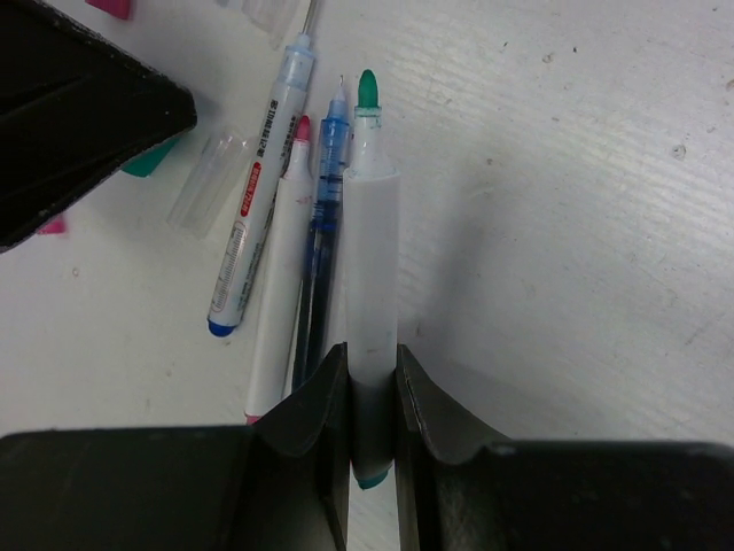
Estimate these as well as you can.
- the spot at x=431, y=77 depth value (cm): 13.2
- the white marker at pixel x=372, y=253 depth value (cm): 9.7
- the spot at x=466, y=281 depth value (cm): 13.9
